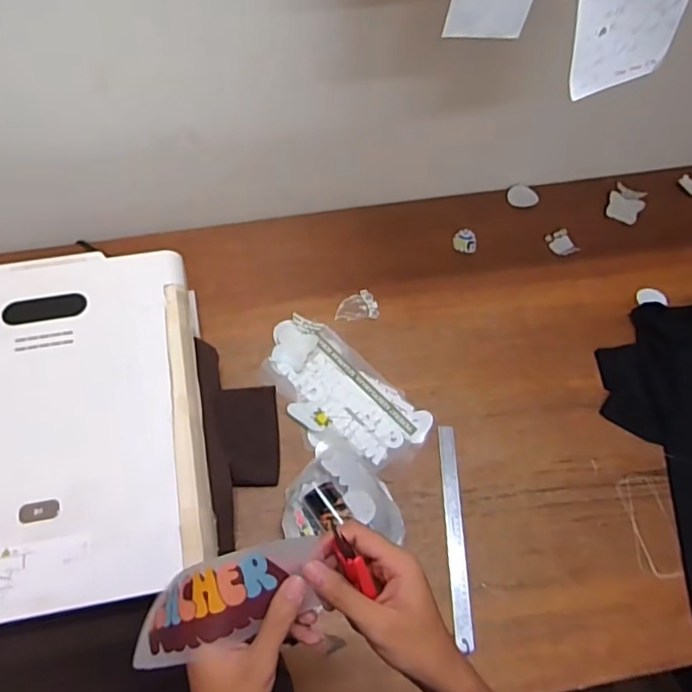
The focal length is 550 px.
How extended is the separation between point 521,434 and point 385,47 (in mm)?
700

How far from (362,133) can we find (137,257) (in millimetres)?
506

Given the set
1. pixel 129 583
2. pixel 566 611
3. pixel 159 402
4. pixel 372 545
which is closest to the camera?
pixel 372 545

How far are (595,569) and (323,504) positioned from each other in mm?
426

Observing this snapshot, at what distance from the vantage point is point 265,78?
3.216ft

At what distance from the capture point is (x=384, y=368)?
99.9 cm

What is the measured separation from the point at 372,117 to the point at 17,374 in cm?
76.5

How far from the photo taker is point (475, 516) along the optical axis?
884mm

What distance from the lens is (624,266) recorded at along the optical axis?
115.4 cm

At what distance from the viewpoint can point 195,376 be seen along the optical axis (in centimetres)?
78.5

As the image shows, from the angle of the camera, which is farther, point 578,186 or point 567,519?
point 578,186

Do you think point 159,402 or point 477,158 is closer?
point 159,402

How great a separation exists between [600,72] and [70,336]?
0.737 metres

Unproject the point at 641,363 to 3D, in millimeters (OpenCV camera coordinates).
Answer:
(521, 32, 1019)

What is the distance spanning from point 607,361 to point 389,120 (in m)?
0.603

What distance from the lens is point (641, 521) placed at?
89.8cm

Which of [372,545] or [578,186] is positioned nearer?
[372,545]

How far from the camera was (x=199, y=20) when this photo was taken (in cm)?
92.2

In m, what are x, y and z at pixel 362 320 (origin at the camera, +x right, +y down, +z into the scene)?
(0.028, -0.047, 1.044)

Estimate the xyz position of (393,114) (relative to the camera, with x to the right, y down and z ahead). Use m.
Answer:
(0.086, -0.435, 1.054)

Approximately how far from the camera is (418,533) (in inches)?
34.12

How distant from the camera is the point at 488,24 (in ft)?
1.789

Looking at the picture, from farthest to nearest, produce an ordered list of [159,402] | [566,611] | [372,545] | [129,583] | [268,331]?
[268,331] → [566,611] → [159,402] → [129,583] → [372,545]
